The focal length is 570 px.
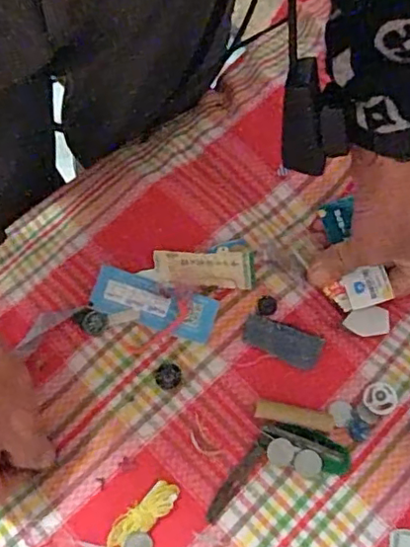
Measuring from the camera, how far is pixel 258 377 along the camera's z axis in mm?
410

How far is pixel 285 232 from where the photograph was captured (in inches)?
18.29

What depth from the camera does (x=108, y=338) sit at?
1.387ft

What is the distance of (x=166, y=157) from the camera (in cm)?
48.8

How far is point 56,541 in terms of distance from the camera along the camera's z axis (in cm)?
37.1

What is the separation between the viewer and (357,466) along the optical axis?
0.392 metres

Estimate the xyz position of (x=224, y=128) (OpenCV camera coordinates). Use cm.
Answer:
(1.7, -12.3, 49.0)

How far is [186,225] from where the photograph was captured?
0.448 meters

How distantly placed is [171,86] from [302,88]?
0.179 m

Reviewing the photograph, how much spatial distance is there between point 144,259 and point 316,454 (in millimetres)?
189

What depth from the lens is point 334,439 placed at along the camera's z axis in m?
0.398

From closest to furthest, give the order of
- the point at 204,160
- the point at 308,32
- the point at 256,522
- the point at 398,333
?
the point at 256,522 → the point at 398,333 → the point at 204,160 → the point at 308,32

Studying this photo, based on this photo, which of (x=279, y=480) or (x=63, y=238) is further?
(x=63, y=238)

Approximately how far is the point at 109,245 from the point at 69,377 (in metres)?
0.105

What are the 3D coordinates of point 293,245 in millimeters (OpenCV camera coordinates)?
(72, -23, 461)

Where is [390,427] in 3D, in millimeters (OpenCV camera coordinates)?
(132, 110, 403)

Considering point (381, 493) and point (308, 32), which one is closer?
point (381, 493)

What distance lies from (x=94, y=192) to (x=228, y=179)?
0.380ft

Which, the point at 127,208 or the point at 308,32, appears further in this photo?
the point at 308,32

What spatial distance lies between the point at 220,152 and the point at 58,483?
0.923 feet

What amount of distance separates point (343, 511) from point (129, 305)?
0.678 ft

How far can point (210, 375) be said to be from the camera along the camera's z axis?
409 millimetres

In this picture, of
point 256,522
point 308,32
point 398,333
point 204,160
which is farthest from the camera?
point 308,32
